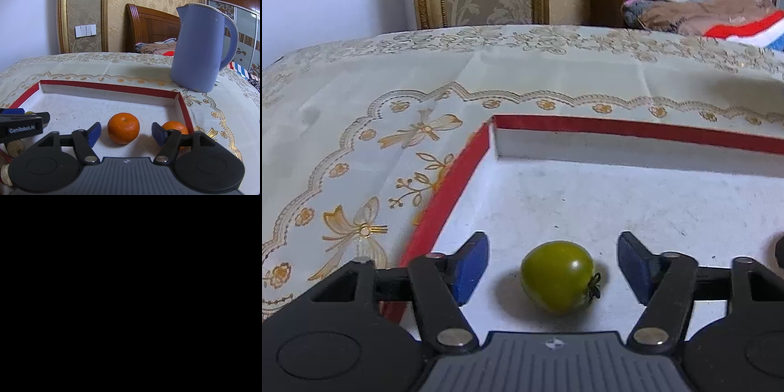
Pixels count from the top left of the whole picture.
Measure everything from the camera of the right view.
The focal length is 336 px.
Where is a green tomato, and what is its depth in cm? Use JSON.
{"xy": [558, 277], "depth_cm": 13.9}
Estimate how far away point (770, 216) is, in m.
0.194
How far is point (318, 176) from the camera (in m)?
0.225
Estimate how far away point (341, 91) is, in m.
0.348
